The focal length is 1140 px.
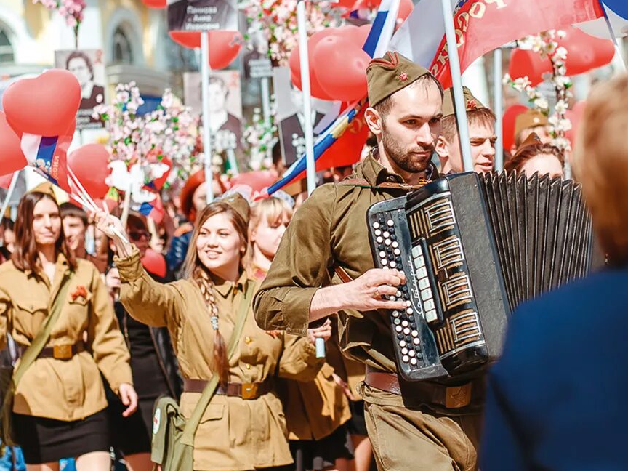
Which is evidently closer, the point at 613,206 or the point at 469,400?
the point at 613,206

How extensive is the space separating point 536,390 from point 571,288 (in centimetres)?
18

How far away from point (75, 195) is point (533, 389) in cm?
476

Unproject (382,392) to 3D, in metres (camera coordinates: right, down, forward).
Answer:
(0.25, 0.58, 4.19)

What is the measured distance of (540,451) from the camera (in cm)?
183

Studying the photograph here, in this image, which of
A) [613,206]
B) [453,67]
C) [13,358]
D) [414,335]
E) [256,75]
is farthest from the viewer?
[256,75]

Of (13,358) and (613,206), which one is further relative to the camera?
(13,358)

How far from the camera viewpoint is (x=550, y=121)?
7.93 m

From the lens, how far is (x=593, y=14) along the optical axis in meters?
6.02

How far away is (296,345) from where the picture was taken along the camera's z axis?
5668 mm

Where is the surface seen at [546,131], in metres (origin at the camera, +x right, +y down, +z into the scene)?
(1.64, -0.73, 8.04)

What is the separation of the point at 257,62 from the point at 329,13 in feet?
4.02

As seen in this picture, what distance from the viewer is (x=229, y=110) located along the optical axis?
13061 millimetres

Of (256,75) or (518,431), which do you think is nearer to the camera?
(518,431)

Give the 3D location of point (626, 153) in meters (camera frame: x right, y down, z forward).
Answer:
(0.49, -0.13, 1.80)

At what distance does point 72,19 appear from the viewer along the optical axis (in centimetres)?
1222

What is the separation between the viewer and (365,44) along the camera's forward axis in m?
6.51

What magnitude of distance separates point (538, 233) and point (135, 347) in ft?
14.3

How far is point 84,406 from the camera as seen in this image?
21.8 ft

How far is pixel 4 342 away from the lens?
6.56 m

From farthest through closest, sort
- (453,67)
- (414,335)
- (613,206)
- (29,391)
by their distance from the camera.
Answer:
(29,391) > (453,67) > (414,335) > (613,206)

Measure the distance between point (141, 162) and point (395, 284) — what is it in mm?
5474

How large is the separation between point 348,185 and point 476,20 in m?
1.96
